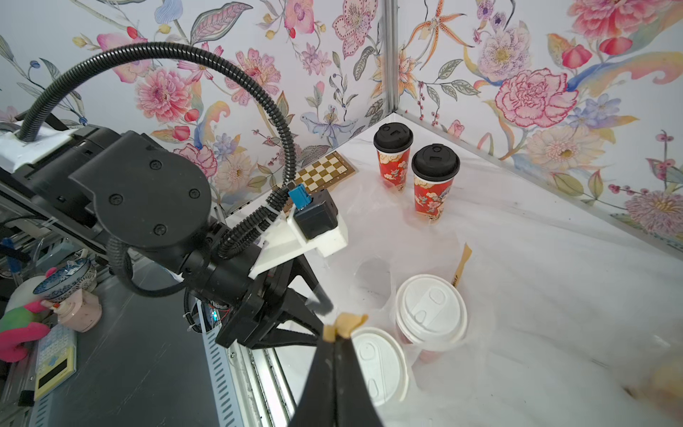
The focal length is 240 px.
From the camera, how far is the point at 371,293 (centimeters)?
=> 51.5 centimeters
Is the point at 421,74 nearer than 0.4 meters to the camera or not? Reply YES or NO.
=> NO
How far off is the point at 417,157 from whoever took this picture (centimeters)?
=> 47.8 centimeters
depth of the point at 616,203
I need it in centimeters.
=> 51.7 centimeters
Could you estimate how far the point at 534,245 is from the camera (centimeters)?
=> 50.3 centimeters
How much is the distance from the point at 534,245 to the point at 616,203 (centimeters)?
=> 20.7 centimeters
